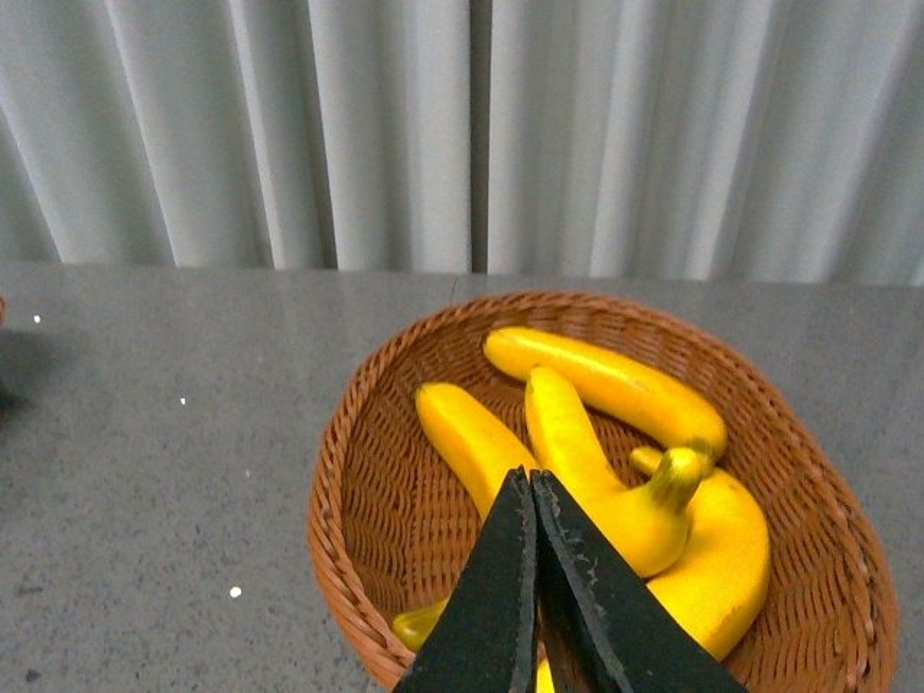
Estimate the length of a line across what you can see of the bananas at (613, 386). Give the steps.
True span ≈ 17.5 cm
Endpoints: (492, 331), (726, 438)
Span in the image = √((726 − 492)² + (438 − 331)²) = 257 px
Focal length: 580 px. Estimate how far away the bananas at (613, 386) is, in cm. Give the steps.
Distance = focal length × true span ÷ span in the image = 580 × 17.5 ÷ 257 = 39.5 cm
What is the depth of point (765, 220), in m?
0.62
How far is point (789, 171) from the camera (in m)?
0.59
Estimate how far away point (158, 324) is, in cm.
54.5
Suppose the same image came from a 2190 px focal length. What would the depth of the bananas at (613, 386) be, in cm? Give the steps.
Distance = focal length × true span ÷ span in the image = 2190 × 17.5 ÷ 257 = 149.1 cm
